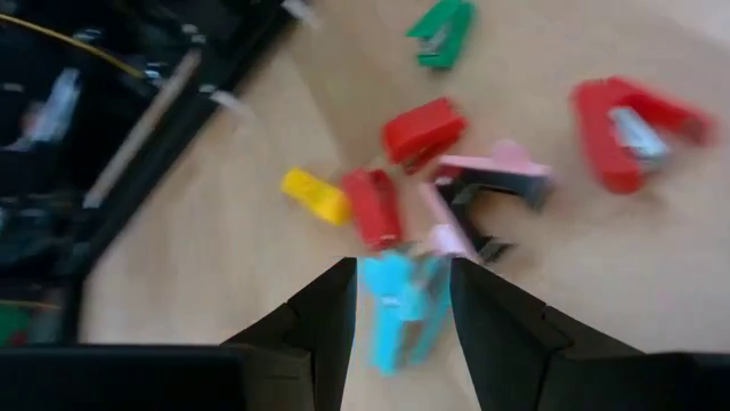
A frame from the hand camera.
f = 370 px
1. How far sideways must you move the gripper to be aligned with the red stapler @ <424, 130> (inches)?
0.6 in to the right
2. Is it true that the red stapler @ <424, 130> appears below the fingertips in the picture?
no
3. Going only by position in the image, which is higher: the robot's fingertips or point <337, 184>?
point <337, 184>
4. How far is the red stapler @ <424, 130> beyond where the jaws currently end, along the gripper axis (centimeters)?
7.5 cm
